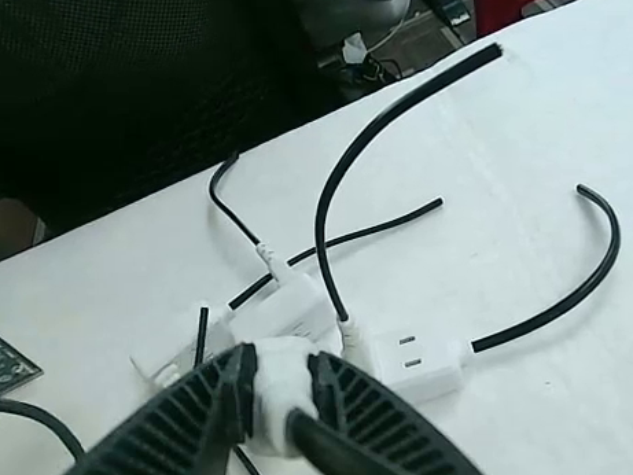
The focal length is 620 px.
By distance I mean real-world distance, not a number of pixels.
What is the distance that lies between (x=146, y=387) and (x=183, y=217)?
0.125 m

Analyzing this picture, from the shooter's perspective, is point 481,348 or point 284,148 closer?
point 481,348

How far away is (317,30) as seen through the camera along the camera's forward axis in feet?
1.909

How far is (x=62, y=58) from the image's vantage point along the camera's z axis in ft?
1.710

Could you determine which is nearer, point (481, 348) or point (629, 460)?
point (629, 460)

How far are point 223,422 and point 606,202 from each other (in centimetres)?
24.4

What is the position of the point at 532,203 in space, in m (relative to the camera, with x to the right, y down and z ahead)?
(0.109, -0.017, 0.316)

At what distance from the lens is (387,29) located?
593mm

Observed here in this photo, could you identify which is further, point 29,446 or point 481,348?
point 29,446

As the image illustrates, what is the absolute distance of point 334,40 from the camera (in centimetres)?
59.1

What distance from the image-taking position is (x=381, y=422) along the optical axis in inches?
4.07

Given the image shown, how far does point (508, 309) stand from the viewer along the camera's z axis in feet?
0.928

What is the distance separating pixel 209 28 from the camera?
544 millimetres

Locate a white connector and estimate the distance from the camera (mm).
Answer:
[275, 415], 111 mm

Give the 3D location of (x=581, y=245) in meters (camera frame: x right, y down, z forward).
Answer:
(0.123, 0.004, 0.290)

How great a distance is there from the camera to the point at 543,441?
241 millimetres

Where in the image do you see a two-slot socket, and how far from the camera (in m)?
(413, 357), 0.263 m

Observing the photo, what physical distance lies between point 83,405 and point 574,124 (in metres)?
0.310

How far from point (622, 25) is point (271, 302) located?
266mm
